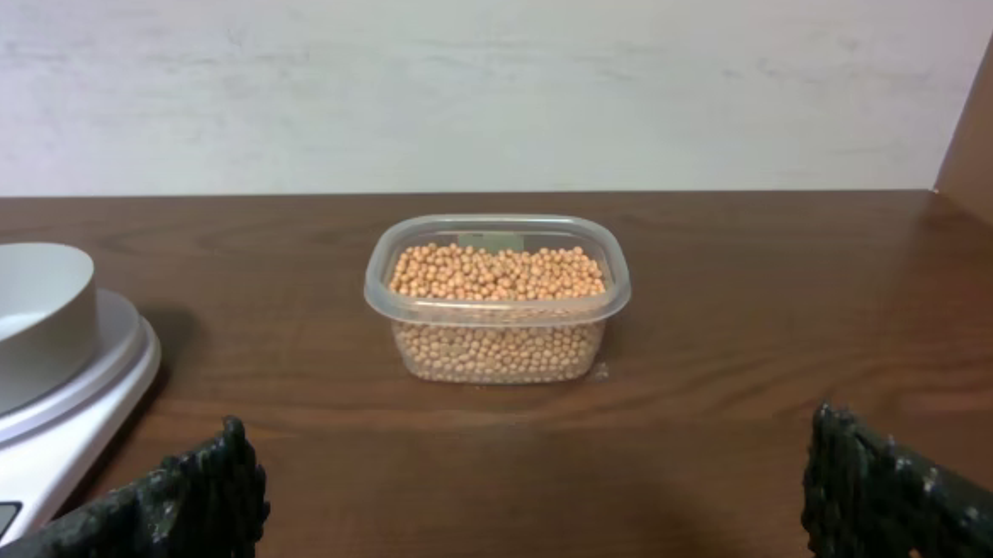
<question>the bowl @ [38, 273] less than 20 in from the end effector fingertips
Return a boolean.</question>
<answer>true</answer>
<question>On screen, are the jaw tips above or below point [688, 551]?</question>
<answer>above</answer>
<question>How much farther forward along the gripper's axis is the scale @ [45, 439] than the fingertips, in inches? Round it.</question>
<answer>approx. 6 in</answer>
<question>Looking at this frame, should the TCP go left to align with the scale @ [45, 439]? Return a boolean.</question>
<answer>true</answer>
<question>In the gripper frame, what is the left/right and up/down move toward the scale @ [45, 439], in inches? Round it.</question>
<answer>left 10 in, then down 5 in</answer>
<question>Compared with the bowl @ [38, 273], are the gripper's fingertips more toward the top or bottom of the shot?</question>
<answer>bottom</answer>
